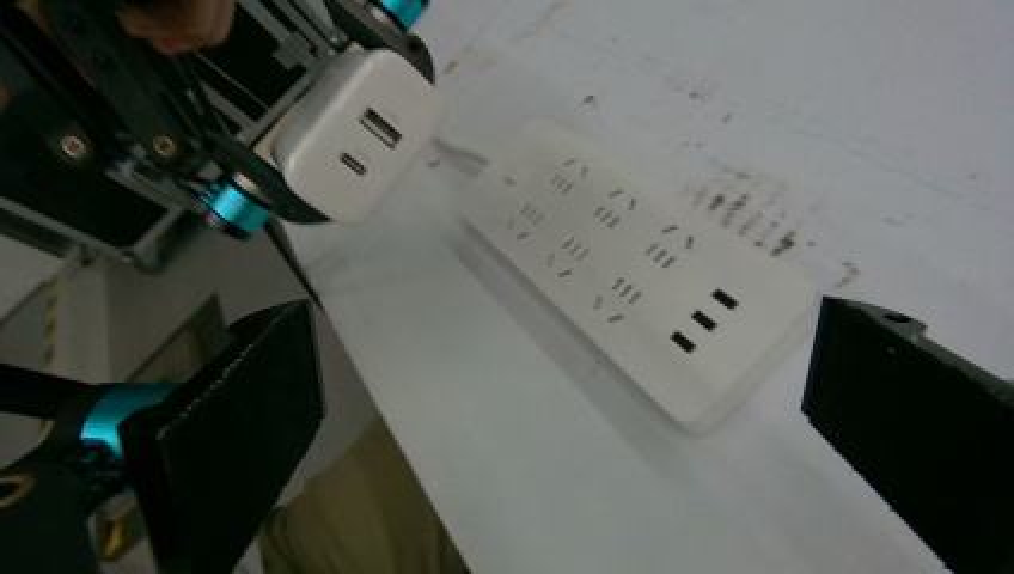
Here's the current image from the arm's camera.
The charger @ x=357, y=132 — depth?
about 142 millimeters
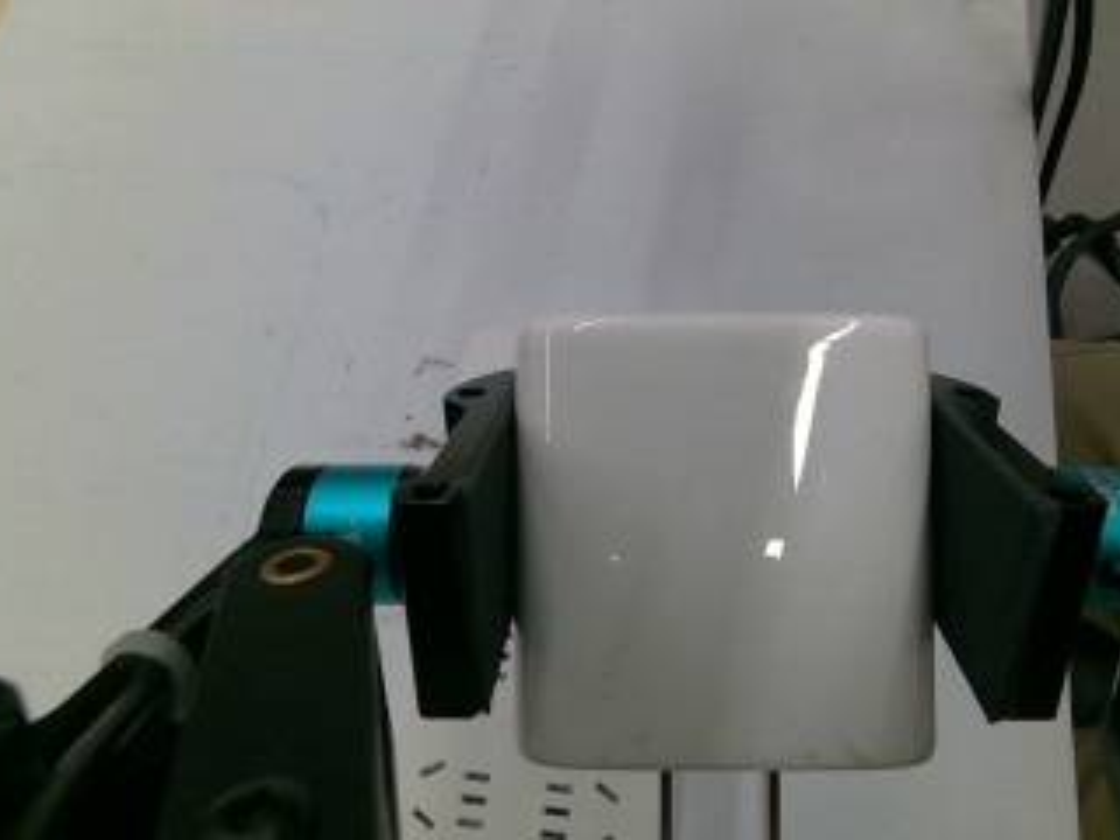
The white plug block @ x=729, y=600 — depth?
about 85 millimeters
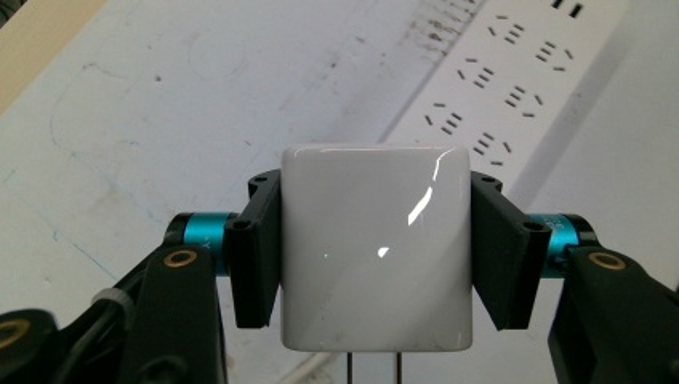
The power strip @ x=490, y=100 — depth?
about 241 millimeters
